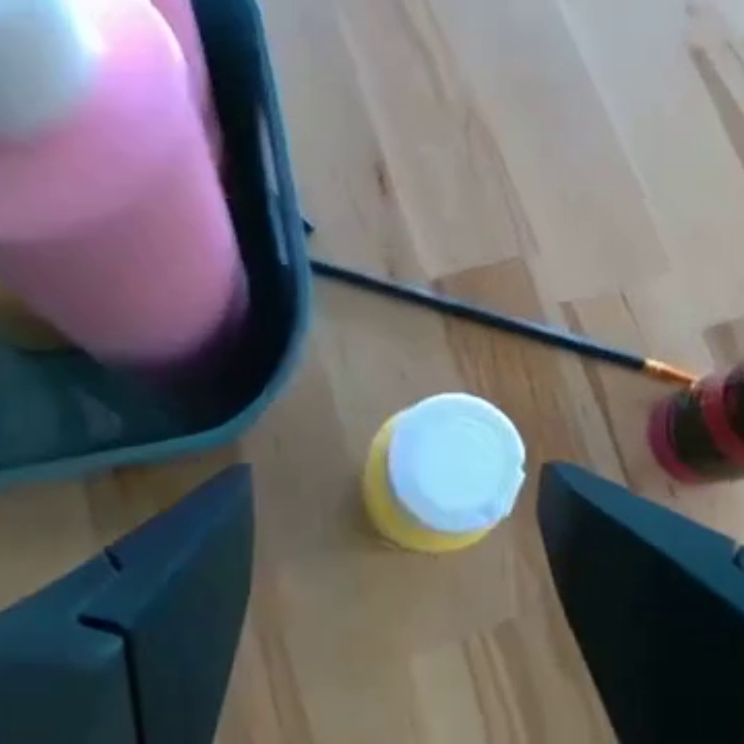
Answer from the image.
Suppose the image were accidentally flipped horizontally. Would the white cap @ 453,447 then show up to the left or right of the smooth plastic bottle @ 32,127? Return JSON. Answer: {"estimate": "left"}
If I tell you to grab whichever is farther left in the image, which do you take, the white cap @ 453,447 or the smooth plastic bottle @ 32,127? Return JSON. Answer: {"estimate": "the smooth plastic bottle"}
